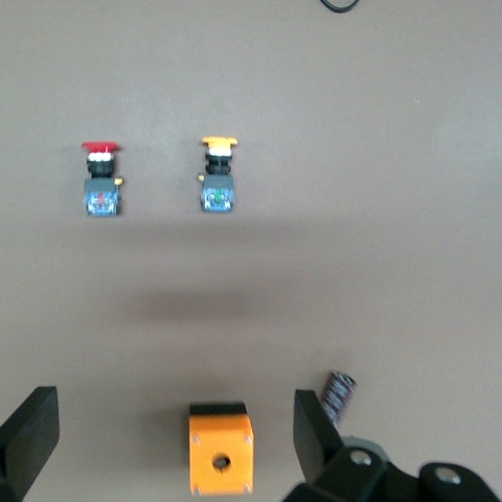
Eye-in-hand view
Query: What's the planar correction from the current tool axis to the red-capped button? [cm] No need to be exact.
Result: left: 10 cm; up: 10 cm
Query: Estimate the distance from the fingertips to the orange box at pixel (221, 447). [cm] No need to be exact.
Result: about 34 cm
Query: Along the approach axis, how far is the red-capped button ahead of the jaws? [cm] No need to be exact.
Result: about 28 cm
